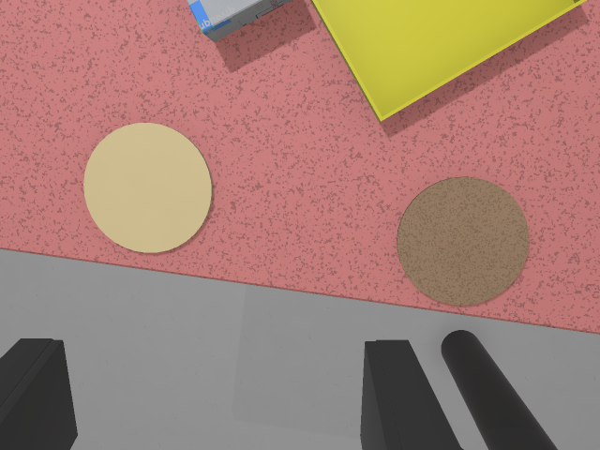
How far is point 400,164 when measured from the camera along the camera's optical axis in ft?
1.304

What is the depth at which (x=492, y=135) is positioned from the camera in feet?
1.282

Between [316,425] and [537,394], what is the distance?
0.514 m

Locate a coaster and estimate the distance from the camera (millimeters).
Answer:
(462,240), 398 millimeters

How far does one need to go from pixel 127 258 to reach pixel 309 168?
15.0cm

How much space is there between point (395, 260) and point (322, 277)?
0.054 metres

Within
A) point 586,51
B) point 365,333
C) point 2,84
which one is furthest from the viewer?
point 365,333

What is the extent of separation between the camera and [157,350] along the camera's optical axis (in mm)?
1350

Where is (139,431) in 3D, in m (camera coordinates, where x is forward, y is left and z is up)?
(1.383, 0.390, -0.501)

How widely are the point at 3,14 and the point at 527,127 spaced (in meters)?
0.373

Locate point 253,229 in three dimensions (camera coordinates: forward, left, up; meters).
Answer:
(0.411, 0.033, -0.003)

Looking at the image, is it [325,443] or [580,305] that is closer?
[580,305]

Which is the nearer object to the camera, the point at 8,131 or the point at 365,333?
the point at 8,131

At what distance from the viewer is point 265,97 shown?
0.397m

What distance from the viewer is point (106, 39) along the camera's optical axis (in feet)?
1.308

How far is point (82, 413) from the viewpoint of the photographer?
1386 mm

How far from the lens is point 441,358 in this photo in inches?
51.49

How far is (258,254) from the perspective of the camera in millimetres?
413
